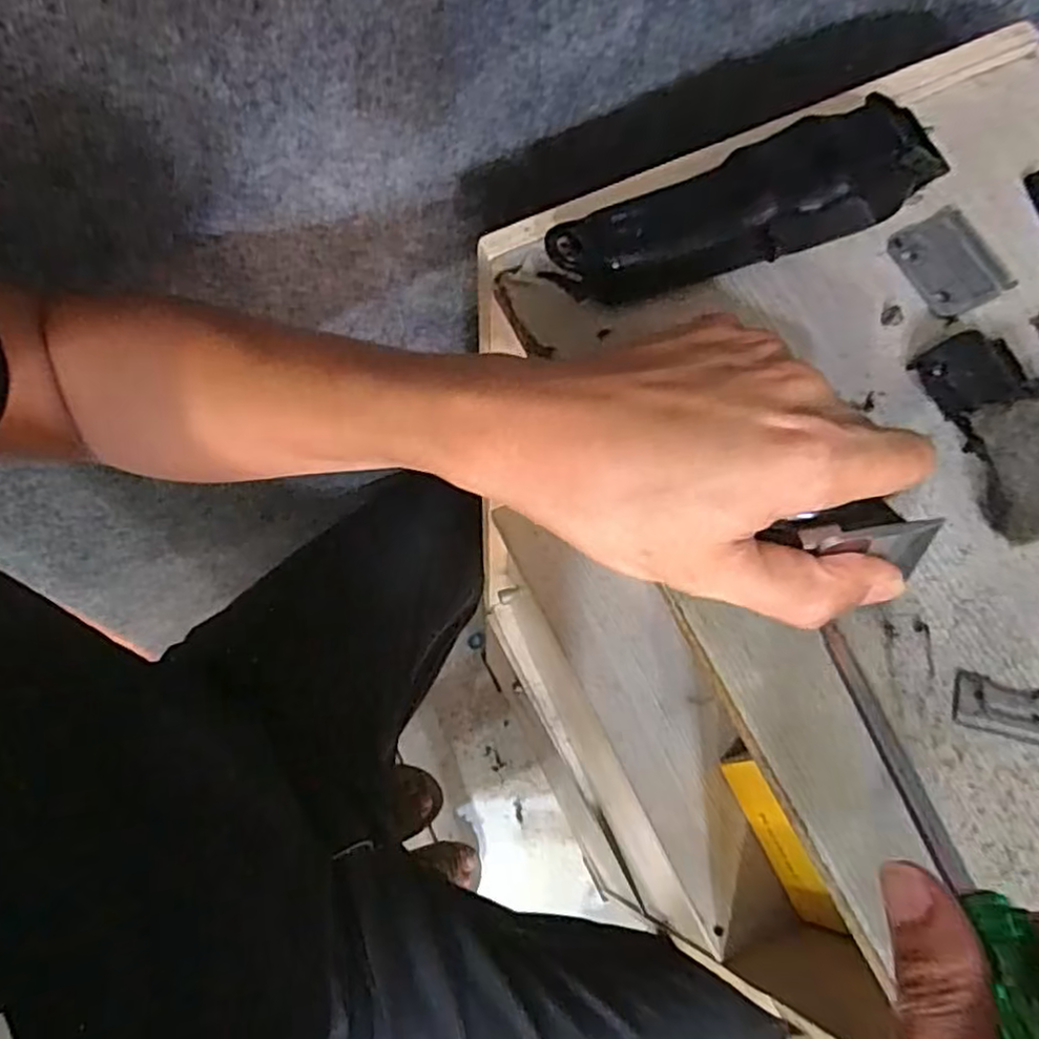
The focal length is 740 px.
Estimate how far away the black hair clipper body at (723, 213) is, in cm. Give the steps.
Edges: (563, 288), (927, 131)
Real size ≈ 17.2 cm
Size in pixels = √((927 - 563)² + (288 - 131)²) = 396 px
Depth = focal length × real size / size in pixels = 740 × 17.2 / 396 = 32.1 cm
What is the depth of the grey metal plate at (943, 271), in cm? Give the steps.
Edges: (917, 221), (980, 308)
Real size ≈ 4.9 cm
Size in pixels = √((980 - 917)² + (308 - 221)²) = 107 px
Depth = focal length × real size / size in pixels = 740 × 4.9 / 107 = 33.9 cm
